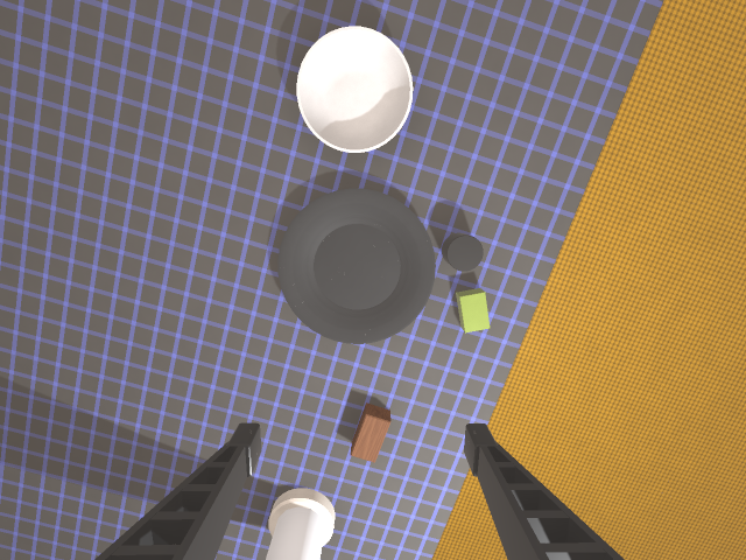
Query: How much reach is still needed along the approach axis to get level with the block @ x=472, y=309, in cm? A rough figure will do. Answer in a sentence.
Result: The remaining forward travel before the fingers are even with the block @ x=472, y=309 is 26 cm.
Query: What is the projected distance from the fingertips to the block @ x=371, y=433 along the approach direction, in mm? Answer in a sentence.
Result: The block @ x=371, y=433 lies ahead of the gripper tips, along the gripper axis, by 257 mm.
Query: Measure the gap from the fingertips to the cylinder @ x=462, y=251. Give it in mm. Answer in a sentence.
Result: The cylinder @ x=462, y=251 lies roughly 279 mm from the fingertips.
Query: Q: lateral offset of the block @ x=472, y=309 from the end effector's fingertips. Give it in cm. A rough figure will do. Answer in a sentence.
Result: To be in line with the block @ x=472, y=309, the fingertips should slide 13 cm right.
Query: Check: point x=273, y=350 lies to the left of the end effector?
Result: Yes
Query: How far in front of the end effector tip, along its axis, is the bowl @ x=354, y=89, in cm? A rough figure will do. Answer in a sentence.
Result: The remaining forward travel before the fingers are even with the bowl @ x=354, y=89 is 29 cm.
